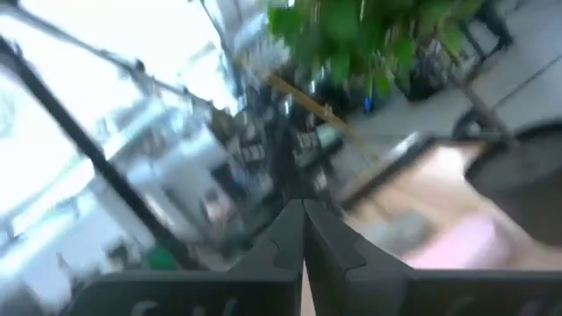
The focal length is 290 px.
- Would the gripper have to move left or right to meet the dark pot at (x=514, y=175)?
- Right
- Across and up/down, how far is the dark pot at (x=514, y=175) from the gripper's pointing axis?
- 248 mm right, 69 mm down
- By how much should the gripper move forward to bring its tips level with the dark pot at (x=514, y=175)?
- 189 mm
